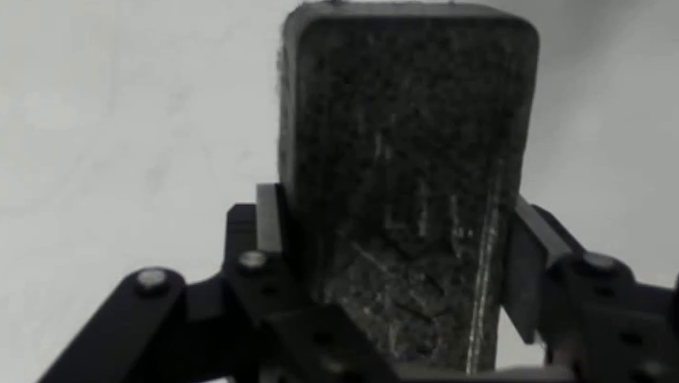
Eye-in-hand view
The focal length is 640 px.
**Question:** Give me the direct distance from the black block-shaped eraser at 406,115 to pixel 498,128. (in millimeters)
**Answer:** That's roughly 21 millimeters.

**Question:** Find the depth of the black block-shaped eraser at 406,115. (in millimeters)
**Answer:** 142 millimeters.

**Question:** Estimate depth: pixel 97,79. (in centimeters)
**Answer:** It's roughly 33.0 centimeters from the lens.

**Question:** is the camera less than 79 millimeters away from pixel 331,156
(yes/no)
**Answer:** No.

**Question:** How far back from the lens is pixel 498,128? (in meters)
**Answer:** 0.146 meters, roughly.

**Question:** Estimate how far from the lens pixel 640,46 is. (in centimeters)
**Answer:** Around 31.9 centimeters.

